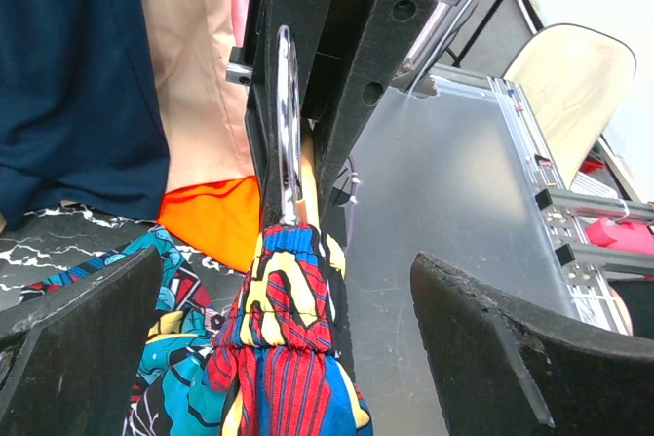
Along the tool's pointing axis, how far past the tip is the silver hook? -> 4 cm.
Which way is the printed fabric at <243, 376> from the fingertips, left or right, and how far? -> 1 cm left.
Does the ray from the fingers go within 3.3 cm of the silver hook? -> Yes.
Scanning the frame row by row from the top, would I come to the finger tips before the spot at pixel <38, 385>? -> Yes.
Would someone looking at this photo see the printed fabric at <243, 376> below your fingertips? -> Yes.
